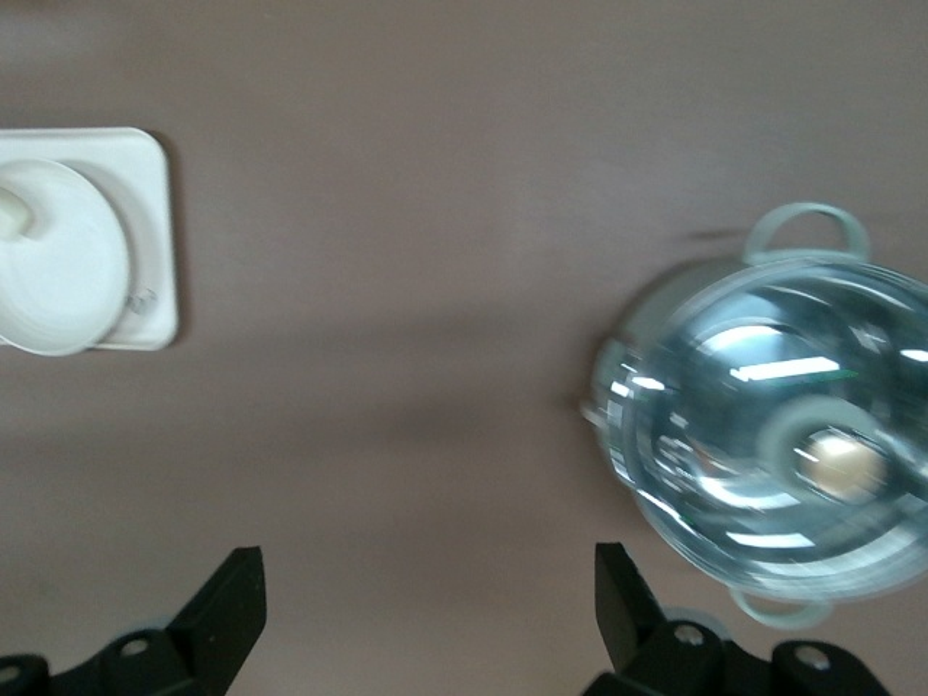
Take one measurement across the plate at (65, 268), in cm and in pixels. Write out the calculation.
Real size ≈ 19.0 cm
Edge pixels: (65, 167), (65, 354)
Size in pixels = 354 − 167 = 187 px
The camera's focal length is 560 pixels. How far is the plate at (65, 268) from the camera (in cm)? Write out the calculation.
Depth = focal length × real size ÷ size in pixels = 560 × 19.0 ÷ 187 = 56.9 cm
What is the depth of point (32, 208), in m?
0.569
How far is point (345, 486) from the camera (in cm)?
58.0
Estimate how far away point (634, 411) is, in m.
0.408
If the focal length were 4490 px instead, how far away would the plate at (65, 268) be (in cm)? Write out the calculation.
Depth = focal length × real size ÷ size in pixels = 4490 × 19.0 ÷ 187 = 456.2 cm
